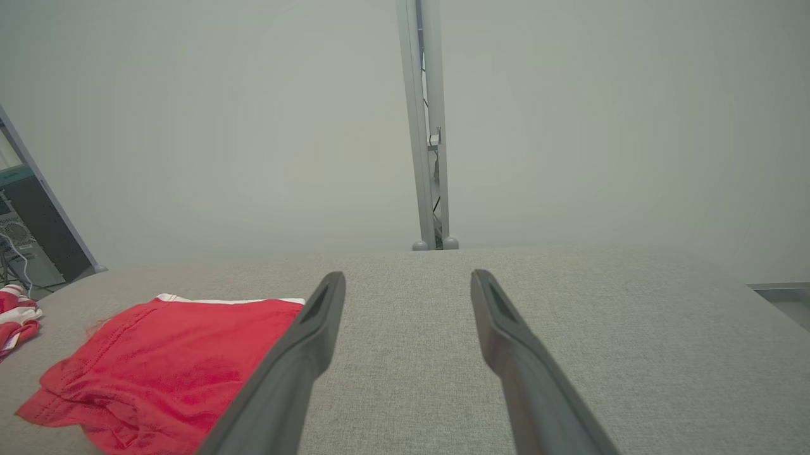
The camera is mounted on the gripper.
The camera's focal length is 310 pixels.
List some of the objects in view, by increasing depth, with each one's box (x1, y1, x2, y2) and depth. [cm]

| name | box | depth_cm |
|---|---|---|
| red cloth | [16, 299, 302, 455] | 23.5 |
| gray metal post | [421, 0, 459, 250] | 57.4 |
| gray metal post | [396, 0, 436, 250] | 66.0 |

